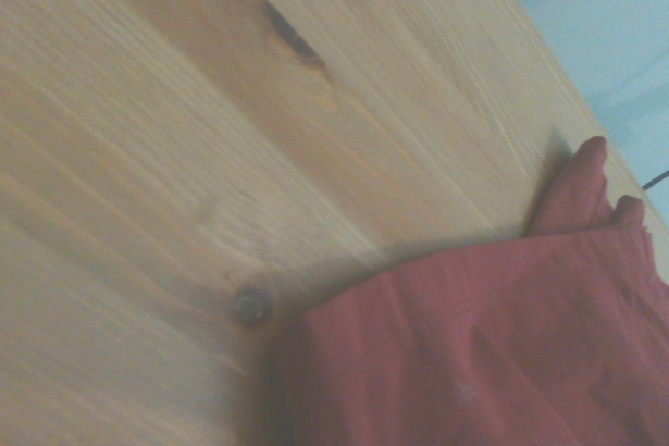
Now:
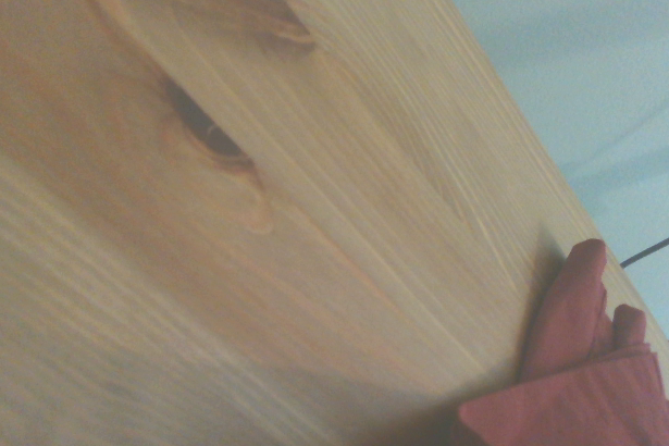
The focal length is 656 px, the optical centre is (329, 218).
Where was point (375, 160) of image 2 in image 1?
[412, 66]
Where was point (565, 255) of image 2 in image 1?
[573, 151]
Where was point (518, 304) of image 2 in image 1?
[528, 186]
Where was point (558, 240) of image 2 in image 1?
[568, 140]
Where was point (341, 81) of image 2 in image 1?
[385, 4]
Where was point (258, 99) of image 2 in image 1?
[325, 17]
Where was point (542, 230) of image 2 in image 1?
[554, 131]
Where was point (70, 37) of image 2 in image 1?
out of view
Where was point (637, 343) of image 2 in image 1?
[632, 222]
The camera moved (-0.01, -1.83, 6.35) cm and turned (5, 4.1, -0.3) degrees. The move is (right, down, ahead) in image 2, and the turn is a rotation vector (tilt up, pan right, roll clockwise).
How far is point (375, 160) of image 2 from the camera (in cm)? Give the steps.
In image 1: (412, 66)
Lens distortion: small
With the camera's turn undone = (412, 66) rotated by (-5, -4.1, 0.3) degrees = (364, 126)
Shift in y = 126 − 160 = -34 px
Pixels from centre = 126 − 218 = -92 px
Depth = (focal length × move down − pixels from centre × move ahead) / shift = (656 × (-1.83) − (-92) × 6.35) / (-34) = (-1200.48 − (-584.2)) / (-34) = -616.28 / (-34) = 18.1 cm
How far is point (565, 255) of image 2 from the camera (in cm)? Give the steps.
In image 1: (573, 151)
Lens distortion: small
With the camera's turn undone = (573, 151) rotated by (-5, -4.1, 0.3) degrees = (520, 211)
Shift in x = 520 − 565 = -45 px
Pixels from centre = 520 − 329 = 191 px
Depth = (focal length × move right − pixels from centre × move ahead) / shift = (656 × (-0.01) − 191 × 6.35) / (-45) = (-6.56 − 1212.85) / (-45) = -1219.41 / (-45) = 27.1 cm
